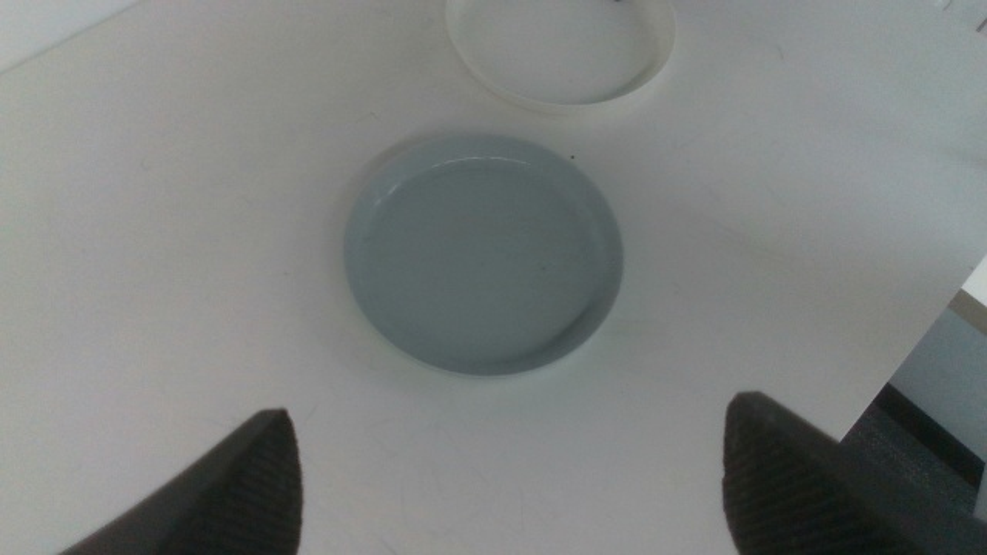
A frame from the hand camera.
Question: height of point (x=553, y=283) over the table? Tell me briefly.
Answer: It's 0.000 meters up.

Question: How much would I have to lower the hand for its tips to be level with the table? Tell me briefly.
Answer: The drop is 0.303 meters.

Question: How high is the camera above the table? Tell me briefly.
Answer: The camera is at 0.421 meters.

